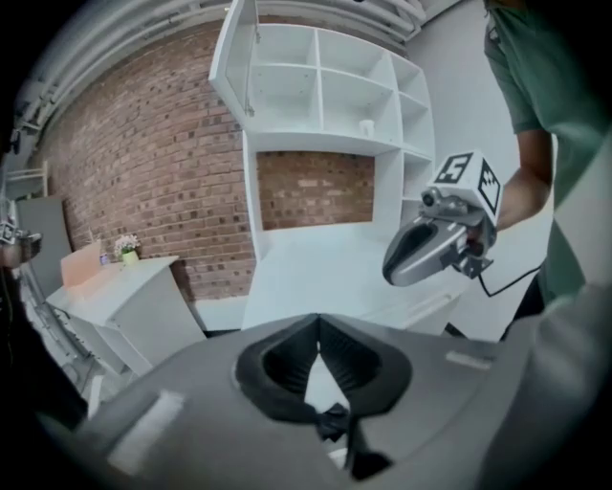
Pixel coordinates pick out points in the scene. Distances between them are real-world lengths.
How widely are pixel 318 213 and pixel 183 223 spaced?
0.853m

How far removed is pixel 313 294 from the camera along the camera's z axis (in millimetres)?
401

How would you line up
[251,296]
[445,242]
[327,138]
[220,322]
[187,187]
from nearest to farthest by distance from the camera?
[445,242], [251,296], [327,138], [187,187], [220,322]

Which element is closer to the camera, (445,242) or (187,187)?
(445,242)

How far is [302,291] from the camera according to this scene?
0.414 meters

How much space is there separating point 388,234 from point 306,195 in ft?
1.781

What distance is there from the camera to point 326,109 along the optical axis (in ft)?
2.080

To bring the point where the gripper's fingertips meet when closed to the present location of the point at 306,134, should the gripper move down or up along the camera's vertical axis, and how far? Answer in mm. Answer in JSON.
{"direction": "up", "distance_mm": 493}

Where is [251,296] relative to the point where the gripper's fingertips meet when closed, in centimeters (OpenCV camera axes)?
(-18.5, 9.8, 27.6)

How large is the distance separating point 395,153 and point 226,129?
0.936 metres

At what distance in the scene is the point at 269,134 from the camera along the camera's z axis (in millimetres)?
465

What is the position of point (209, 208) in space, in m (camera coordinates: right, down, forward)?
(-0.598, -0.209, 0.730)

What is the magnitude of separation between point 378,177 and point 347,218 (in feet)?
1.083

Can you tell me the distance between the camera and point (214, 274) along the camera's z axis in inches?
33.65

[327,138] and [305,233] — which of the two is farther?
[305,233]

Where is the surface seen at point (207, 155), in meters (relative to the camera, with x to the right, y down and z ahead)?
(-0.587, -0.498, 0.636)

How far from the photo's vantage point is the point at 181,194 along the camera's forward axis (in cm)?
65.6

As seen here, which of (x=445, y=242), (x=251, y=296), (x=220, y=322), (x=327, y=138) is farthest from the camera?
(x=220, y=322)

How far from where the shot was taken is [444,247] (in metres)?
0.114

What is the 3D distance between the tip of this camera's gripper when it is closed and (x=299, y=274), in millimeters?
402

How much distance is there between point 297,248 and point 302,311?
42.4 cm

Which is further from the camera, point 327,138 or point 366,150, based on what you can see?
point 366,150

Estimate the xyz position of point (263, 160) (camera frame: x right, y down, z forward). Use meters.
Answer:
(-0.271, -0.464, 0.715)

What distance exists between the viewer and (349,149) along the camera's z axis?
2.345 feet

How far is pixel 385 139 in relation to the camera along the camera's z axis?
64.7cm

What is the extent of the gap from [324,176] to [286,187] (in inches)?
9.44

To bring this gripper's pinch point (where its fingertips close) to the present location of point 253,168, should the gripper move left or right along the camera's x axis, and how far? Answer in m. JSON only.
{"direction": "left", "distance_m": 0.274}
